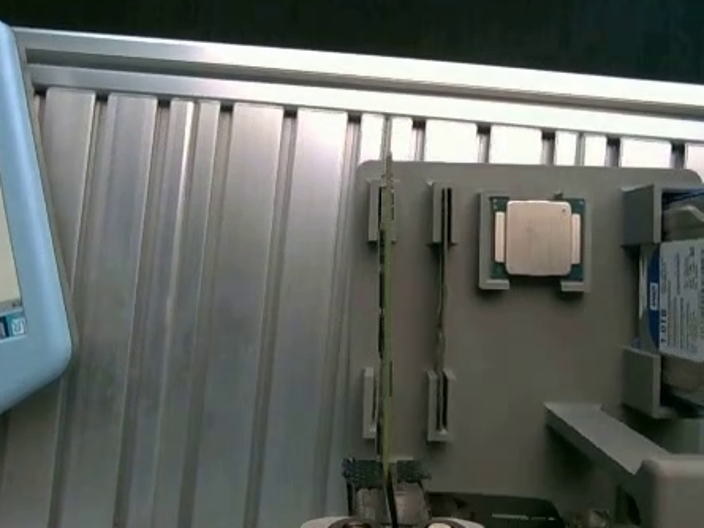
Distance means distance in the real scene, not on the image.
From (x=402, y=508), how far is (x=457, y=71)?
1.015 ft

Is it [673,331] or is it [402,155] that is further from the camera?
[402,155]

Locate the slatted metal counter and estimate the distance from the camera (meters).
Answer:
(214, 329), 0.381 meters

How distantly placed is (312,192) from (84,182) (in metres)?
0.14

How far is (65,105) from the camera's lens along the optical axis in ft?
1.26

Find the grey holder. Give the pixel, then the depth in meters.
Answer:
(529, 389), 0.367 meters

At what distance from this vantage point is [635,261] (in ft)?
1.21

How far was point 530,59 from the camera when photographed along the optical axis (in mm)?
1245

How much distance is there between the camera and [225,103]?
1.261 feet

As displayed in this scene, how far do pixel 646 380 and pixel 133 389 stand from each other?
0.968ft

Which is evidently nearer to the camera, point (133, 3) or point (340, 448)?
point (340, 448)

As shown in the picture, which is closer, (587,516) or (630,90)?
(587,516)

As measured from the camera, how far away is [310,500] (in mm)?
377

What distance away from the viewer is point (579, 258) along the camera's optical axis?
0.36m

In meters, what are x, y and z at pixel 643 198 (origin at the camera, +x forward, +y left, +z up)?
(0.342, -0.162, 0.036)

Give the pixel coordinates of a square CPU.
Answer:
(540, 237)

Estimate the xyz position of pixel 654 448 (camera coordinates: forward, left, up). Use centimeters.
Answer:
(28.3, -13.7, -8.3)

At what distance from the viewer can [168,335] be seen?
381 mm

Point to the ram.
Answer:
(386, 329)

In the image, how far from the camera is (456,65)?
1.249 feet

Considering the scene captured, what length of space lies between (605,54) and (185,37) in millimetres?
854
